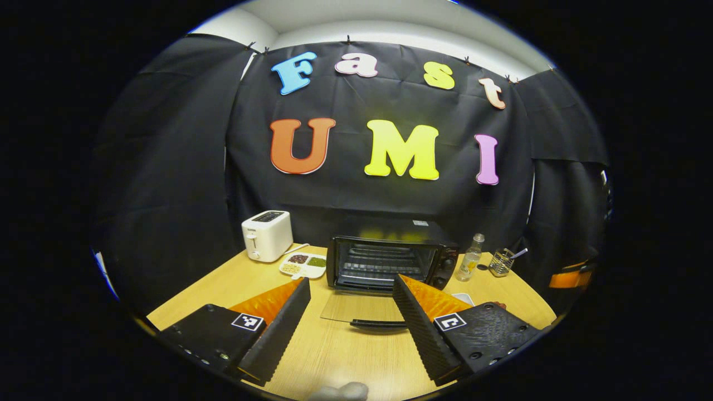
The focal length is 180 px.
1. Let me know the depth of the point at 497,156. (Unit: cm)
66.6 centimetres
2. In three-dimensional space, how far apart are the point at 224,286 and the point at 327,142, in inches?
28.4 inches
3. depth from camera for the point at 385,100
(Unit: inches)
27.4 inches
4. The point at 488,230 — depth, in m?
0.733 metres
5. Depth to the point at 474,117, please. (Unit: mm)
649 millimetres
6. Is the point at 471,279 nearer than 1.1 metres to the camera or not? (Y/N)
Y
